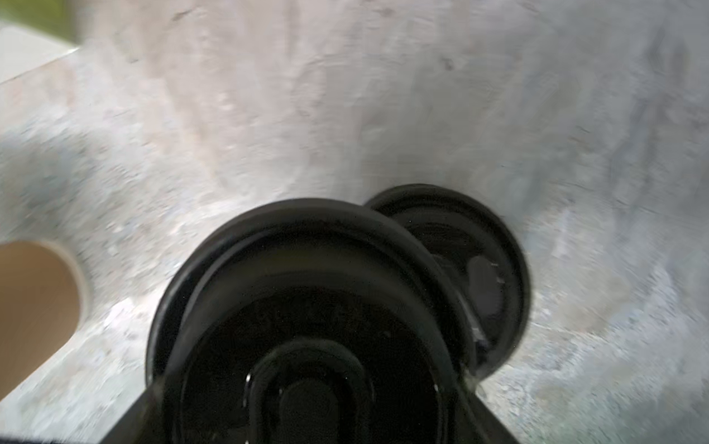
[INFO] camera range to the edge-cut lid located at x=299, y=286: 82mm
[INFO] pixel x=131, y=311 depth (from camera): 219mm
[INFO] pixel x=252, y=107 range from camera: 200mm
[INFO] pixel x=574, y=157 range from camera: 208mm
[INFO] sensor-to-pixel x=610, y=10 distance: 196mm
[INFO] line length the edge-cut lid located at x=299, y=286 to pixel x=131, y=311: 189mm
